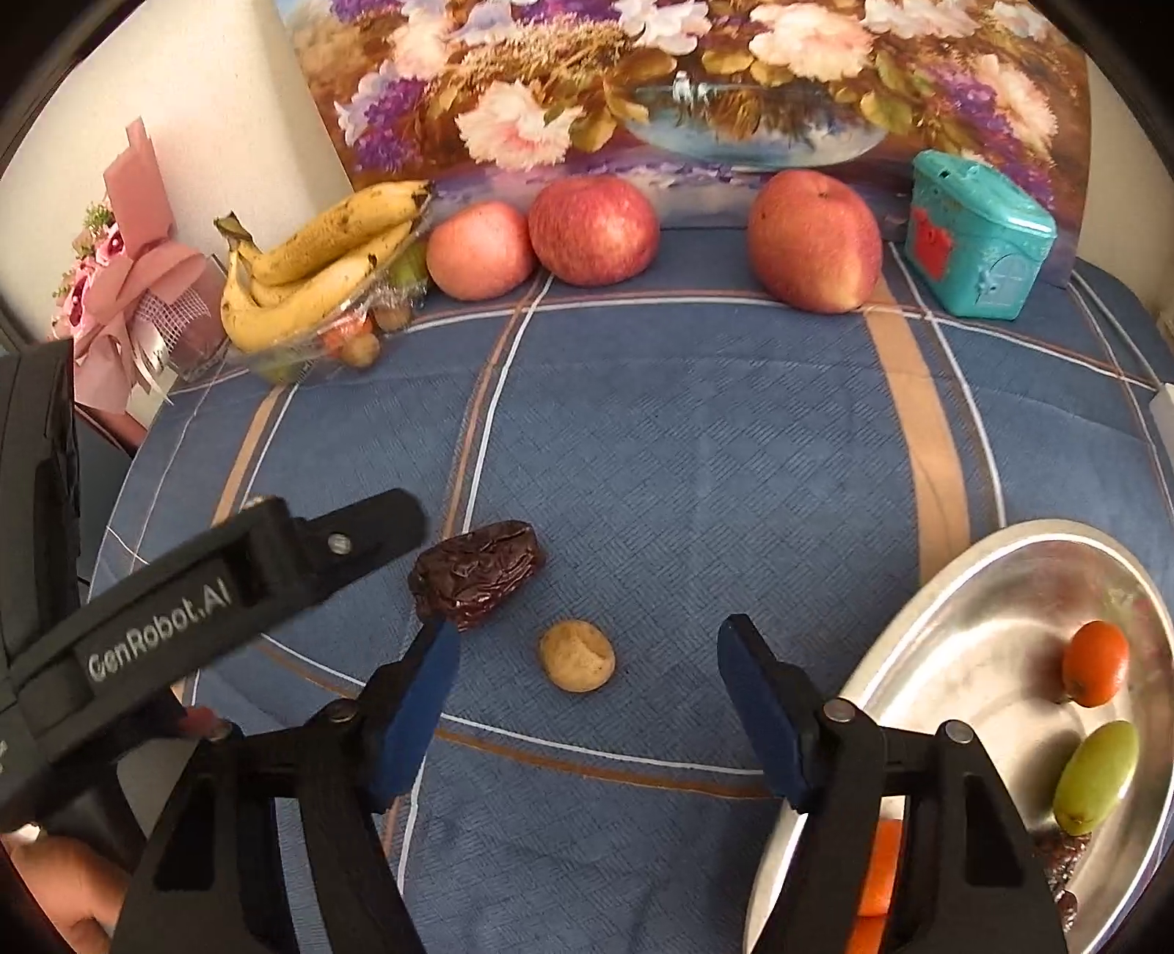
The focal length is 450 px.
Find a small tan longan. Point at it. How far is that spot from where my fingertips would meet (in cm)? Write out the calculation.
Where the fingertips would meet: at (589, 628), depth ≈ 12.9 cm
Small tan longan: at (577, 654), depth ≈ 14.2 cm
Forward = object depth - fingertip depth = 14.2 - 12.9 = 1.3 cm
Right of the fingertips ≈ -0.4 cm
Down from the fingertips ≈ 1.3 cm
Distance = sqrt(forward^2 + right^2 + down^2) = sqrt(1.3^2 + (-0.4)^2 + 1.3^2) = 1.9 cm
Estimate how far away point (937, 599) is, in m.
0.106
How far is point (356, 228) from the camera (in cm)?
22.1
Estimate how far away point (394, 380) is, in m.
0.258
